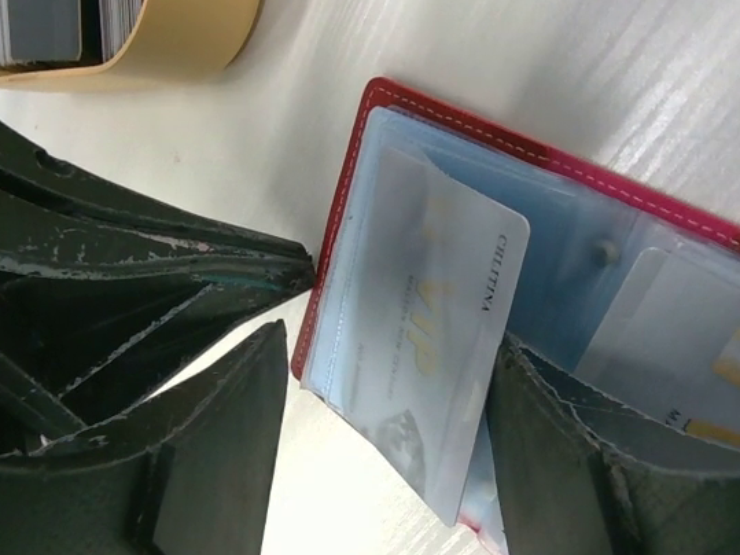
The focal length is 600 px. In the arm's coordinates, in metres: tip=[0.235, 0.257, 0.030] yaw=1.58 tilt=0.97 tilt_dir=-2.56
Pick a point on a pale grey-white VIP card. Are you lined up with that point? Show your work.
Pale grey-white VIP card: at (427, 333)
Where the gripper would land if lowered vertically: (397, 328)
Error right in the image ≈ 0.010 m
Error up in the image ≈ 0.001 m
Image right, in the arm's axes = (cos(yaw), sin(yaw)) = (cos(1.58), sin(1.58)) = (-0.009, 1.000)
Image up, in the arm's axes = (-sin(yaw), cos(yaw)) = (-1.000, -0.009)
Move = error right × image right + error up × image up = 0.010 × (-0.009, 1.000) + 0.001 × (-1.000, -0.009) = (-0.001, 0.010) m
New position = tip + move = (0.235, 0.257) + (-0.001, 0.010) = (0.234, 0.267) m
Distance to move = √((-0.001)² + 0.010²) = 0.010 m
Lined up (within 0.02 m)? 0.010 < 0.02, so yes
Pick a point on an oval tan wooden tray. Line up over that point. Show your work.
Oval tan wooden tray: at (209, 4)
Where the gripper would land if lowered vertically: (397, 328)
Error right in the image ≈ -0.065 m
Error up in the image ≈ 0.092 m
Image right, in the arm's axes = (cos(yaw), sin(yaw)) = (cos(1.58), sin(1.58)) = (-0.009, 1.000)
Image up, in the arm's axes = (-sin(yaw), cos(yaw)) = (-1.000, -0.009)
Move = error right × image right + error up × image up = -0.065 × (-0.009, 1.000) + 0.092 × (-1.000, -0.009) = (-0.091, -0.066) m
New position = tip + move = (0.235, 0.257) + (-0.091, -0.066) = (0.144, 0.191) m
Distance to move = √((-0.091)² + (-0.066)²) = 0.112 m
Lined up before moving (within 0.02 m)? 0.112 ≥ 0.02, so no
